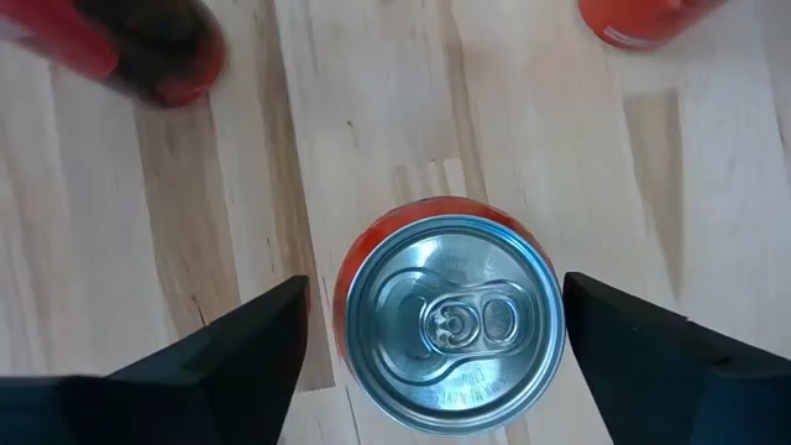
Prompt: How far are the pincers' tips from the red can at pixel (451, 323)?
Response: roughly 13 millimeters

